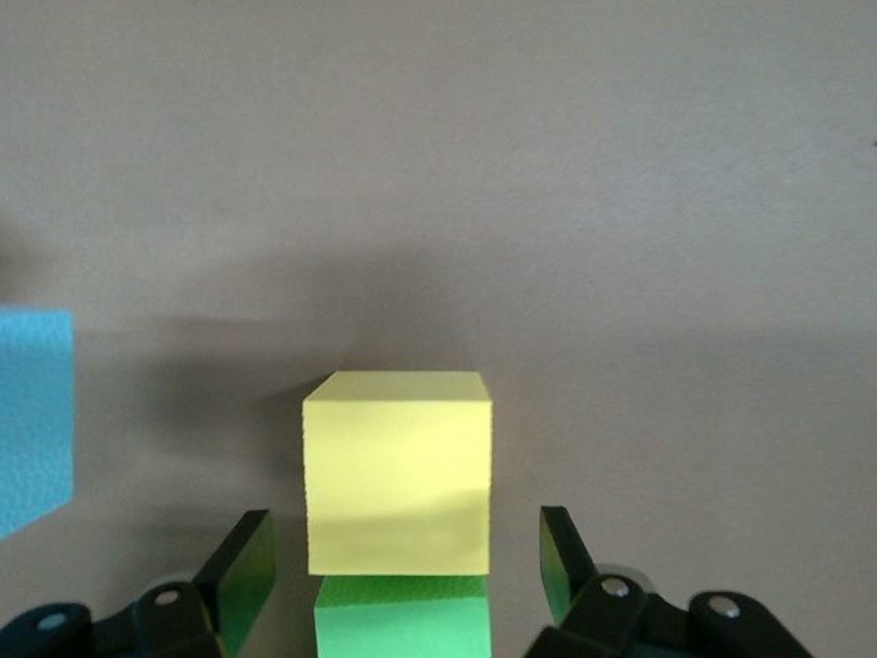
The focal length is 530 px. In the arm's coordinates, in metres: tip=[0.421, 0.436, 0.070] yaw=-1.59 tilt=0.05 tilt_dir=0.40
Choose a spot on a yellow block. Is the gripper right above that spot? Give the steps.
Yellow block: pixel (398, 466)
Where the gripper would land: (409, 506)
Gap right in the picture: about -0.003 m
Gap up in the picture: about 0.014 m
Picture right, in the arm's axes = (cos(yaw), sin(yaw)) = (cos(-1.59), sin(-1.59)) = (-0.019, -1.000)
Picture up, in the arm's axes = (-sin(yaw), cos(yaw)) = (1.000, -0.019)
Move = gap right * picture right + gap up * picture up = -0.003 * (-0.019, -1.000) + 0.014 * (1.000, -0.019) = (0.014, 0.003) m
New position = tip + move = (0.421, 0.436) + (0.014, 0.003) = (0.435, 0.439) m
Length of the move = sqrt(0.014^2 + 0.003^2) = 0.014 m
Lined up (within 0.02 m)? 0.014 < 0.02, so yes
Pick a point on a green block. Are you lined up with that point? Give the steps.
Green block: pixel (406, 617)
Where the gripper would land: (409, 506)
Gap right in the picture: about -0.002 m
Gap up in the picture: about -0.041 m
Picture right, in the arm's axes = (cos(yaw), sin(yaw)) = (cos(-1.59), sin(-1.59)) = (-0.019, -1.000)
Picture up, in the arm's axes = (-sin(yaw), cos(yaw)) = (1.000, -0.019)
Move = gap right * picture right + gap up * picture up = -0.002 * (-0.019, -1.000) + (-0.041) * (1.000, -0.019) = (-0.041, 0.003) m
New position = tip + move = (0.421, 0.436) + (-0.041, 0.003) = (0.380, 0.439) m
Length of the move = sqrt((-0.041)^2 + 0.003^2) = 0.041 m
Lined up (within 0.02 m)? 0.041 >= 0.02, so no
